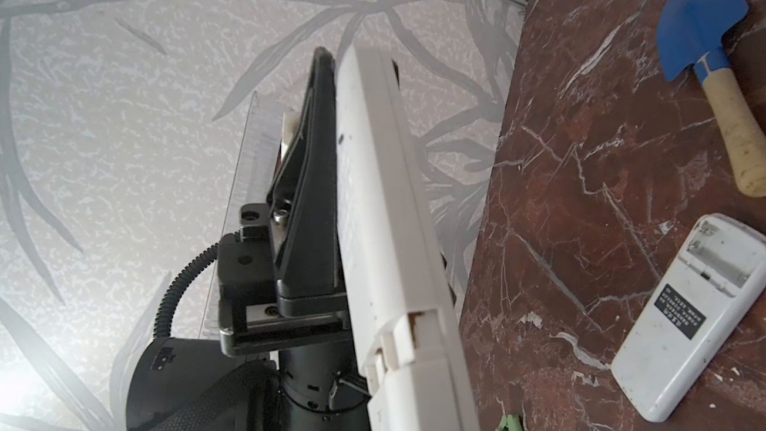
Should the operator aim the camera further left or right to push the blue shovel out of the frame sooner? -> left
If this photo were printed on thin paper, held up to a light and viewed from the back, on which side would the white remote control be: left or right? -> left
If objects in the photo were listed from top to bottom, which of the blue shovel or the white remote control would come earlier? -> the blue shovel
